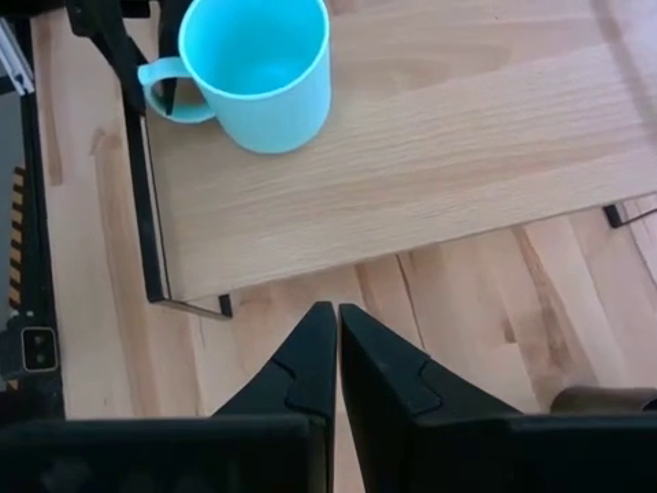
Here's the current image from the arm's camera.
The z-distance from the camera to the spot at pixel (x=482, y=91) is 333 millimeters.
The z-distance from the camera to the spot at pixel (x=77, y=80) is 522 millimeters.
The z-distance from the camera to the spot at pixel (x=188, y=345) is 445 millimeters.
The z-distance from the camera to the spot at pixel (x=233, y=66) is 307 millimeters.
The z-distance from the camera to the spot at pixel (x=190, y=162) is 330 millimeters.
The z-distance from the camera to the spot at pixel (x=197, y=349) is 443 millimeters.
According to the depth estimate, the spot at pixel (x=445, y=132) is 327 millimeters from the camera.
